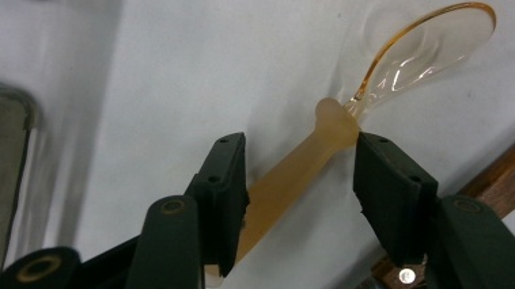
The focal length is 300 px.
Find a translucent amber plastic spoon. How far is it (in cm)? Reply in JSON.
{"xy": [438, 41], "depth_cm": 10.6}
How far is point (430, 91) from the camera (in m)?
0.108
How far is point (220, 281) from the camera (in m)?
0.121
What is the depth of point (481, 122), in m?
0.109
